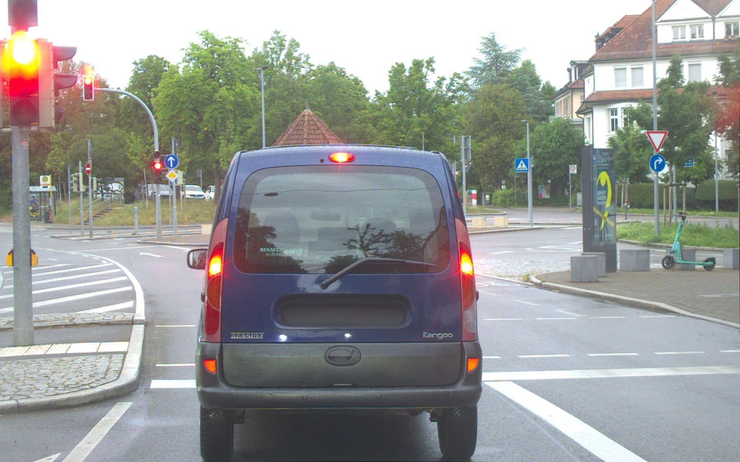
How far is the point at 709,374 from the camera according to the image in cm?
1175

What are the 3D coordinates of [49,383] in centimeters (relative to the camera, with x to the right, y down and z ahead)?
(-252, 124, 1048)

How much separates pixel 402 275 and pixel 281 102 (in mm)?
73348

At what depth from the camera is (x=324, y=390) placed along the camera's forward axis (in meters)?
7.11

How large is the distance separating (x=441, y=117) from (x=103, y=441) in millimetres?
69829

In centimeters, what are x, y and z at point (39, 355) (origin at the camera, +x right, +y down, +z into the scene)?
(-325, 127, 1307)

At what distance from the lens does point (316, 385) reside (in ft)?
23.2

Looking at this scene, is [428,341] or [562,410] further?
[562,410]

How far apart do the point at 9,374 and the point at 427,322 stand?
5.16 metres

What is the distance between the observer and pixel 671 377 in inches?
453

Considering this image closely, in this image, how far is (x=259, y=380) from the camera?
7.06 metres

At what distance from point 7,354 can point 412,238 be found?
7.56 m

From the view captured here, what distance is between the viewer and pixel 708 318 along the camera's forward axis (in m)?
17.0

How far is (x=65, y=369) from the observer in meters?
11.2

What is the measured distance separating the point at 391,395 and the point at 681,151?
4285 cm

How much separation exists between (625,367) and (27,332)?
7.39m

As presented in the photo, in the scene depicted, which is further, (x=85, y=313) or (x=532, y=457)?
(x=85, y=313)

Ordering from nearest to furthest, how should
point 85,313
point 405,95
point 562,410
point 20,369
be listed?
point 562,410
point 20,369
point 85,313
point 405,95

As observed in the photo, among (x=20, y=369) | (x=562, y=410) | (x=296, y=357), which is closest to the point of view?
(x=296, y=357)

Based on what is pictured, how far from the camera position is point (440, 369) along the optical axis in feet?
23.6

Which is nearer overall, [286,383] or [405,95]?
[286,383]

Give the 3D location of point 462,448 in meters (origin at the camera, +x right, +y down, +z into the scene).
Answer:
(0.54, 1.26, 7.51)

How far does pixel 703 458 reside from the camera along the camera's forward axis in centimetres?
784
